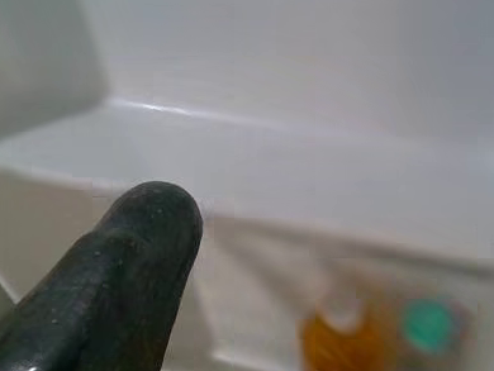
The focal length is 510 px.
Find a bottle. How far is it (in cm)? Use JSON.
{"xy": [342, 336], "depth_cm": 34.1}
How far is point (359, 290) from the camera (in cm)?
32.7
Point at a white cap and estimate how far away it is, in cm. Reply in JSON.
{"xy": [342, 308], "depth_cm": 34.0}
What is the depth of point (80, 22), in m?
0.242
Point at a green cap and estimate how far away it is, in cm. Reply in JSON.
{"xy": [430, 323], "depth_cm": 31.5}
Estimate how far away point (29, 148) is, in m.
0.270
